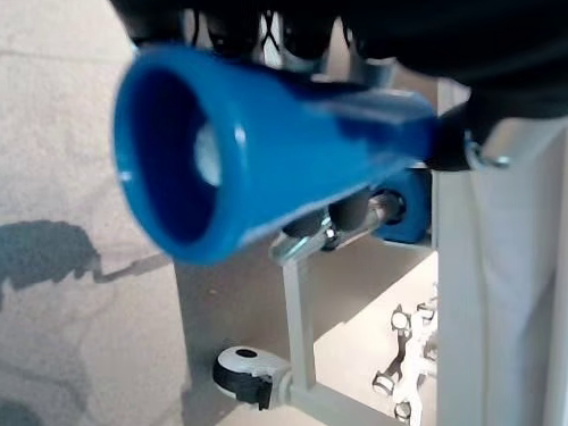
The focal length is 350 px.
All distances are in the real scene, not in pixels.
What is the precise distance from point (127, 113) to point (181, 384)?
64.5cm

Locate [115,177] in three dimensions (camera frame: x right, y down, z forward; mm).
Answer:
(-245, -51, 524)

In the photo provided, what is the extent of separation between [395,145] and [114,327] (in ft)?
1.79

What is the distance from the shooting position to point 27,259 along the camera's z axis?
0.45m

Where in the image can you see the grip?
(253, 159)

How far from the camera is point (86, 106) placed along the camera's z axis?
496 mm

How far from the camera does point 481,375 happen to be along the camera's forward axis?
0.23 meters

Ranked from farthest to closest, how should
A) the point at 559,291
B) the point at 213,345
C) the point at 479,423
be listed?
the point at 213,345 > the point at 479,423 > the point at 559,291

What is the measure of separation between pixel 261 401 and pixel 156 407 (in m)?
0.19

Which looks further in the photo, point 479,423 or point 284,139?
point 479,423

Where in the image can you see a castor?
(244, 372)

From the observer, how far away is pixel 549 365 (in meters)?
0.20

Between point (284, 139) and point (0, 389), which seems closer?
point (284, 139)

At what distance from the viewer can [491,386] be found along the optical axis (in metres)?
0.22

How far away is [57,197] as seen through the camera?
1.542 ft

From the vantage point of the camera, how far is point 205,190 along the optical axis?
0.08 meters

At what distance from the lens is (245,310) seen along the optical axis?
0.71 meters

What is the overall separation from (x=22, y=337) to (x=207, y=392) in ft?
1.07

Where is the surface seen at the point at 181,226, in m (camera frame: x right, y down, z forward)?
(-0.021, 0.003, 0.071)
